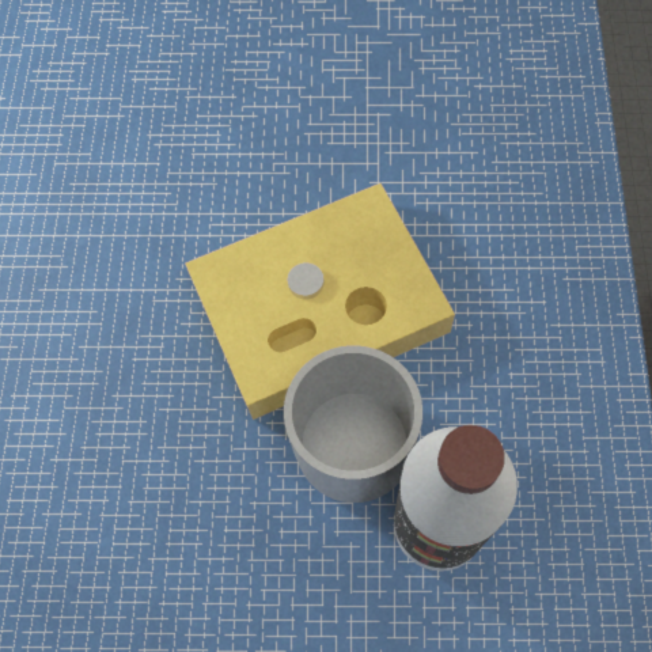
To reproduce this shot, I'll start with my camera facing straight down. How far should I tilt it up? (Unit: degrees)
23
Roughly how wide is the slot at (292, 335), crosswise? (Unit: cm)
2
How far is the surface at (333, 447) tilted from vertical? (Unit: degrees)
90
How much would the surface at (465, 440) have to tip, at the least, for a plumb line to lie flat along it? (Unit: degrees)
90
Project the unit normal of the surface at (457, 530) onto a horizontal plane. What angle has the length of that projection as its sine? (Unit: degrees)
65
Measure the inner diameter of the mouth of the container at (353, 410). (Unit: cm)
7
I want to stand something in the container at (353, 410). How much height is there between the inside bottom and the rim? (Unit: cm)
8
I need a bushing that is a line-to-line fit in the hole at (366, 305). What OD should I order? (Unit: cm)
3
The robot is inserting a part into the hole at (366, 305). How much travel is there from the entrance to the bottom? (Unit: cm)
3
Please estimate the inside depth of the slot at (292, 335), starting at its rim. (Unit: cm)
2
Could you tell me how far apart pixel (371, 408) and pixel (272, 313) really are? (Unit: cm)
10
